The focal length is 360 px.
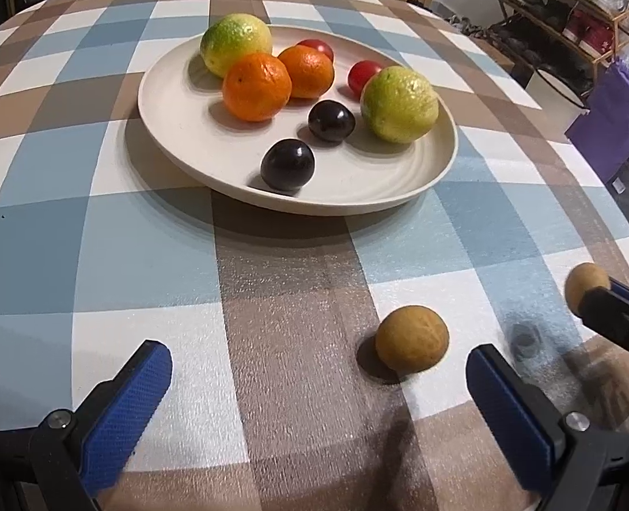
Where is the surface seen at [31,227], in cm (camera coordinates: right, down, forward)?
(-14.1, -1.2, 13.6)

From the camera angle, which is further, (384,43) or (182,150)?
(384,43)

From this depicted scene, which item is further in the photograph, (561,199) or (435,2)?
(435,2)

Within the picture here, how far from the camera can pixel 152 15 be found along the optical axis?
28.6 centimetres

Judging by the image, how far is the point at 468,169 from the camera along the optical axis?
229 mm

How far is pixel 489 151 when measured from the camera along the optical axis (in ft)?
0.825

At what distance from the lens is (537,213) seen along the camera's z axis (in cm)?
22.3

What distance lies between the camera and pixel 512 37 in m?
1.266

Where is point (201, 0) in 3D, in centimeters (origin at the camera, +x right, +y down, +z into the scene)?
(-13.7, -30.2, 32.7)

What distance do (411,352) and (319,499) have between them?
0.064 meters

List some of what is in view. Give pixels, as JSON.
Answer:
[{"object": "cream plate", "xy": [167, 135]}]

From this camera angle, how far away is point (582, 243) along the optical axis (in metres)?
0.219

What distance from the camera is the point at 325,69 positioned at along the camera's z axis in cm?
20.2

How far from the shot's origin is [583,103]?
0.971m

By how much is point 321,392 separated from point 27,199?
17.7cm

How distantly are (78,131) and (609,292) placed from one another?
0.973 ft

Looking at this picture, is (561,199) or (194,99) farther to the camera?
(561,199)

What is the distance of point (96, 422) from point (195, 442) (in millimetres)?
51
